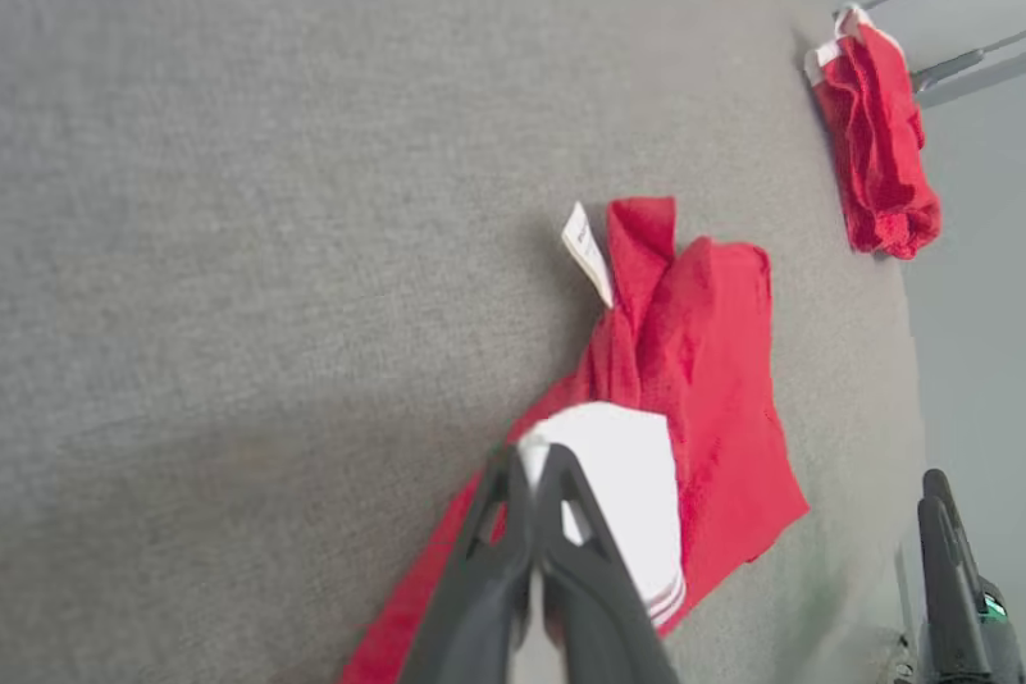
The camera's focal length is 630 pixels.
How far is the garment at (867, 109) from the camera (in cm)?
44.7
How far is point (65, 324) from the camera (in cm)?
12.7
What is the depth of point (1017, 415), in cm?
101.8
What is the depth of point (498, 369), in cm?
20.1
